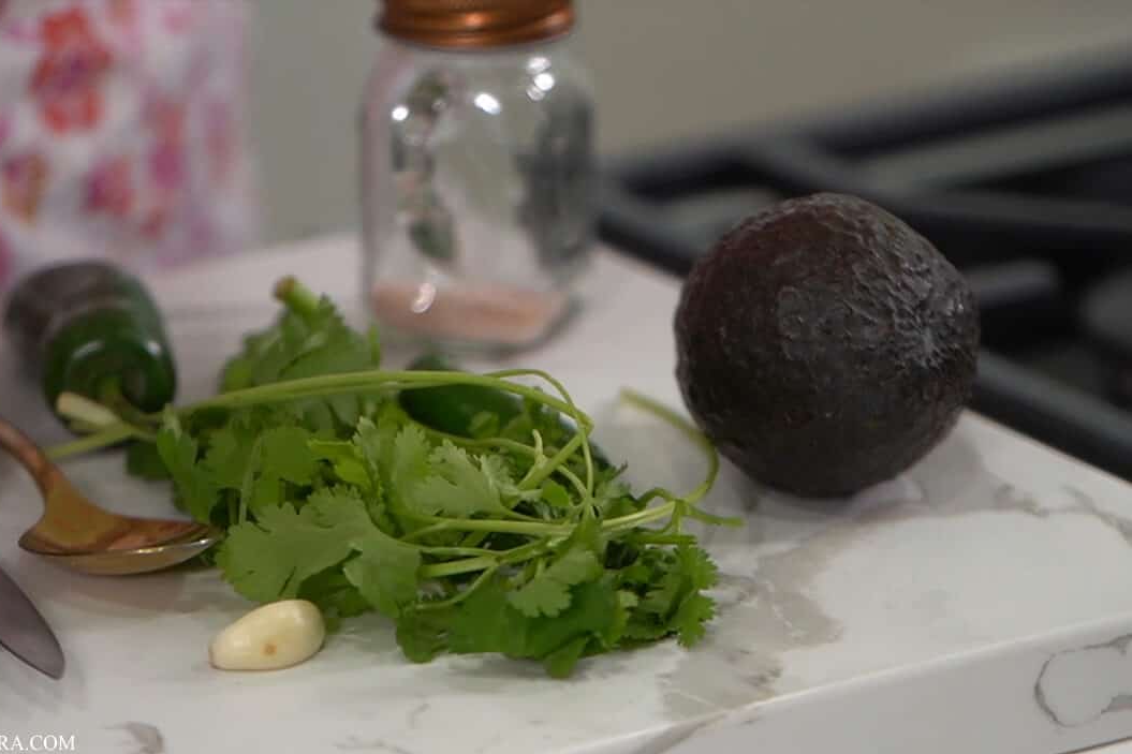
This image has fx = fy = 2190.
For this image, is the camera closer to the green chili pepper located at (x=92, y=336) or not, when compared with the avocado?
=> nope
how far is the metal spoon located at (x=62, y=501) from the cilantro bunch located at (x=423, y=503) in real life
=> approx. 110 mm
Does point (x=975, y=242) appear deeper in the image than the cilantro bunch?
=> yep
